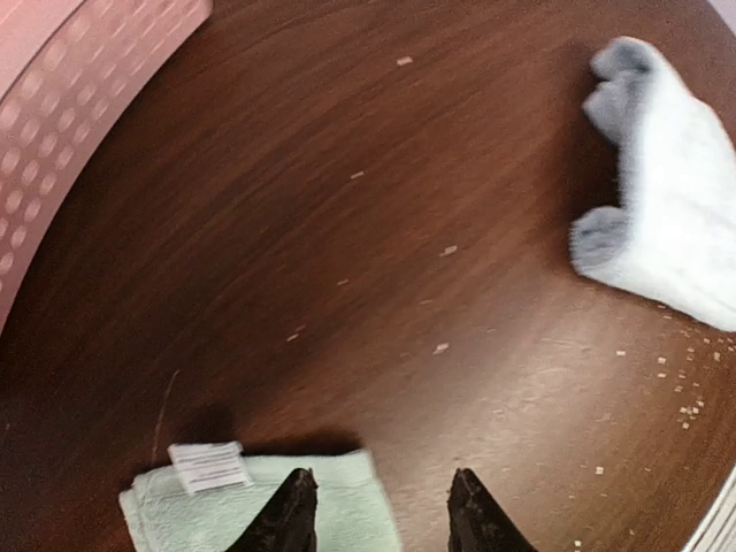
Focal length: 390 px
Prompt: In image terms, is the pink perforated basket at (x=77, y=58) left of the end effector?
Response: yep

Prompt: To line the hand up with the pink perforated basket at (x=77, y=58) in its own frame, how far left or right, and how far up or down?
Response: left: 12.8 centimetres, up: 13.0 centimetres

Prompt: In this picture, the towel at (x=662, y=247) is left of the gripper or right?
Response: right

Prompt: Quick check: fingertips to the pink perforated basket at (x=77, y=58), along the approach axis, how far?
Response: 7.5 centimetres

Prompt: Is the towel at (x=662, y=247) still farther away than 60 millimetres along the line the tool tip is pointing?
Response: yep

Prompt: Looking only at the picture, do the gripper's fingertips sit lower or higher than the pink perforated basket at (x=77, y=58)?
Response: lower

